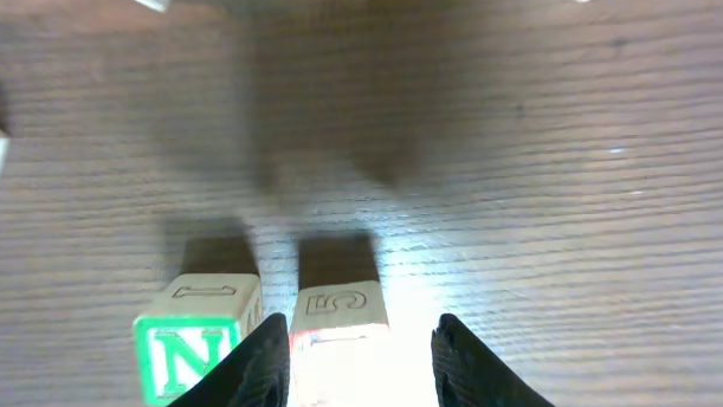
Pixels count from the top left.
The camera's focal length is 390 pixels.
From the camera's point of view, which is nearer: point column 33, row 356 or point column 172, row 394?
Point column 172, row 394

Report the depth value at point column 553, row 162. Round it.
13cm

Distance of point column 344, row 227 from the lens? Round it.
14cm

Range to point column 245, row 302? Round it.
12cm

